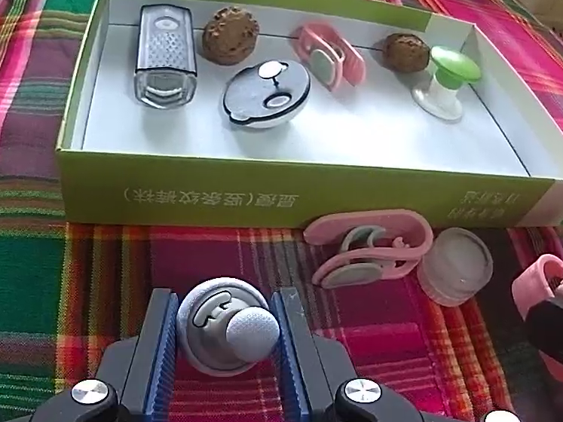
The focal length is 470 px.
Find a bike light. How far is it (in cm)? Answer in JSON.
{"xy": [165, 53], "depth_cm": 20.1}
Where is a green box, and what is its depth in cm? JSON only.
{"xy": [299, 193], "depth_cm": 15.7}
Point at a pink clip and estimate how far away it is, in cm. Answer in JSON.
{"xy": [329, 55], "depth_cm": 23.7}
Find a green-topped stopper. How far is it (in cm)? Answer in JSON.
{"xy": [448, 84], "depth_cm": 23.4}
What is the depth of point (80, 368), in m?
0.129
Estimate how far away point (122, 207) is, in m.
0.156
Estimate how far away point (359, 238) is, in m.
0.168
